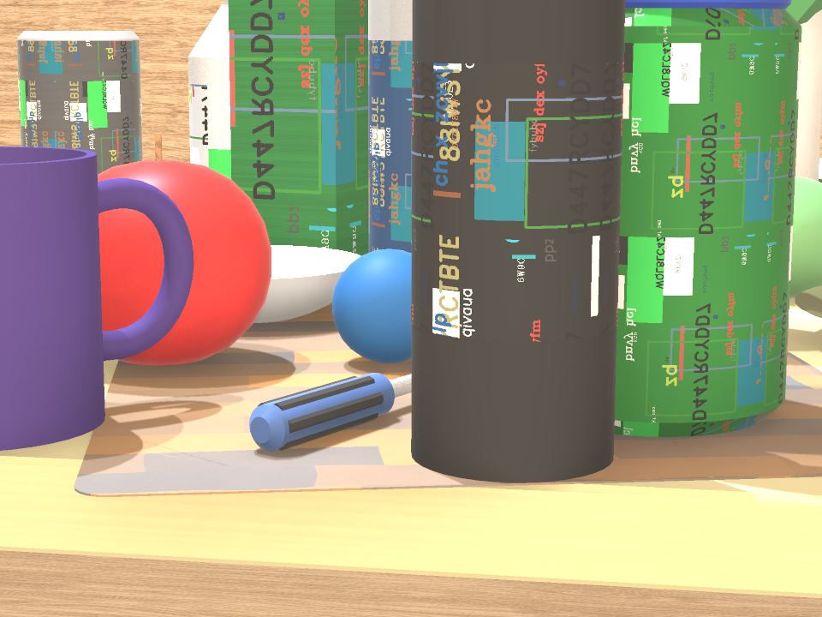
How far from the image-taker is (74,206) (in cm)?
47.9

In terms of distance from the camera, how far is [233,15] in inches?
31.61

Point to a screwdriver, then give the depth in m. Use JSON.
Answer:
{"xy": [324, 410], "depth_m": 0.482}

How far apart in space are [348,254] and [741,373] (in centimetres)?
26.6

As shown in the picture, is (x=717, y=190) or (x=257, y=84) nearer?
(x=717, y=190)

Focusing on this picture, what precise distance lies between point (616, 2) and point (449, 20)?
47 millimetres

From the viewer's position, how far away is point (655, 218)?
0.473m

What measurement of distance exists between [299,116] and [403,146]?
0.568ft

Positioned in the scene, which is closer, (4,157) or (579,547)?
(579,547)

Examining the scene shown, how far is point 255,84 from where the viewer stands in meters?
0.804

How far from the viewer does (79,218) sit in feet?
1.581

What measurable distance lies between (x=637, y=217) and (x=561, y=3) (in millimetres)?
81

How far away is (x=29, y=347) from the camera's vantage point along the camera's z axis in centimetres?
47.2

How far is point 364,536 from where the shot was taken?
454 mm

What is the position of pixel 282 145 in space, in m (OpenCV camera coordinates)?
(-0.065, -0.083, 0.804)

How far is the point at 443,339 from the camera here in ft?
1.454

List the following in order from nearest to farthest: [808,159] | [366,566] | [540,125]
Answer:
[540,125], [366,566], [808,159]

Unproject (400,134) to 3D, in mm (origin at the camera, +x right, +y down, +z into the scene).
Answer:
(-4, -70, 636)
